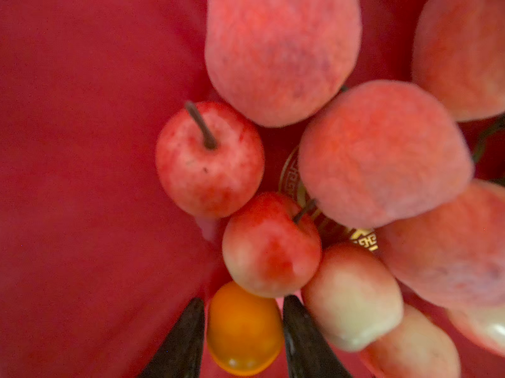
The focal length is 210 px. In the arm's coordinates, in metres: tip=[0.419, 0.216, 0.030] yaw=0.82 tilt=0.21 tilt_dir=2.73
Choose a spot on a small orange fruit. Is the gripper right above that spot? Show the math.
Small orange fruit: pixel (243, 329)
Where the gripper would land: (244, 309)
Gap right in the image: about 0.001 m
Gap up in the image: about 0.005 m (measured parallel to the ground, though from here the point appears below the landing spot)
Image right, in the arm's axes = (cos(yaw), sin(yaw)) = (cos(0.82), sin(0.82)) = (0.682, 0.731)
Image up, in the arm's axes = (-sin(yaw), cos(yaw)) = (-0.731, 0.682)
Move = gap right * image right + gap up * image up = 0.001 * (0.682, 0.731) + 0.005 * (-0.731, 0.682) = (-0.003, 0.004) m
Goal = tip + move = (0.419, 0.216) + (-0.003, 0.004) = (0.416, 0.220) m
Distance to move = sqrt((-0.003)^2 + 0.004^2) = 0.005 m
Lined up (within 0.02 m)? 0.005 < 0.02, so yes
